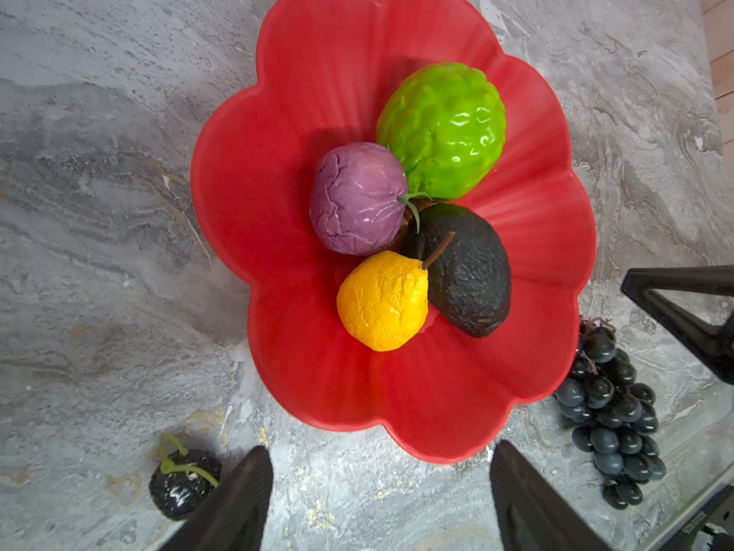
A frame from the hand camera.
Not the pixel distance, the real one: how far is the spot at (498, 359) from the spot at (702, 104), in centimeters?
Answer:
About 50.0 centimetres
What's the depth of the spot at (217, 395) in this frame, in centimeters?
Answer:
About 17.3 centimetres
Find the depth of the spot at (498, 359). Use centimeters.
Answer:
About 20.8 centimetres
